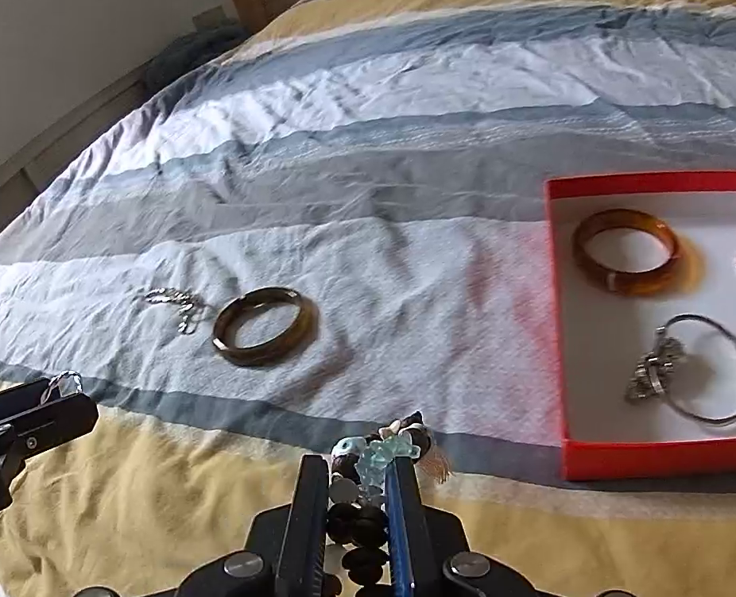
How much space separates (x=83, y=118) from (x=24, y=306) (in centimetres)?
143.2

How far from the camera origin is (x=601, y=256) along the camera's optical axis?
0.997ft

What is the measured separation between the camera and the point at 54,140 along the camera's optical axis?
1.477m

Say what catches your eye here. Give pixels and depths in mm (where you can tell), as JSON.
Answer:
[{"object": "red box", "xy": [734, 448], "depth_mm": 160}, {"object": "amber bangle", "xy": [626, 248]}, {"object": "silver bracelet", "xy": [710, 373]}, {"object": "beaded bracelet", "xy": [362, 519]}]

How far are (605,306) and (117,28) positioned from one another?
84.43 inches

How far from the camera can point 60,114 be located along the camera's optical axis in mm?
1486

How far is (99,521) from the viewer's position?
0.836ft

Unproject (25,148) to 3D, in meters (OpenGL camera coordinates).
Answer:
(-1.196, 0.567, -1.368)

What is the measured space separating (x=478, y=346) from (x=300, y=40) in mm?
1276

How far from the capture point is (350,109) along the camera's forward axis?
676mm

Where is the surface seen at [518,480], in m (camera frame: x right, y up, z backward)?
(0.073, -0.086, -0.215)

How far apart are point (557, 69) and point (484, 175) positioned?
1.084 ft

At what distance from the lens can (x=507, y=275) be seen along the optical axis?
1.045 ft

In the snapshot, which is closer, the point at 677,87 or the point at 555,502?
the point at 555,502

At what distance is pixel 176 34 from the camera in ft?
6.237

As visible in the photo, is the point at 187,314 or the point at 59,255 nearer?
the point at 187,314

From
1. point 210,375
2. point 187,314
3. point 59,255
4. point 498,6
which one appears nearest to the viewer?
point 210,375

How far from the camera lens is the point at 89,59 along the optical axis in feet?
5.095
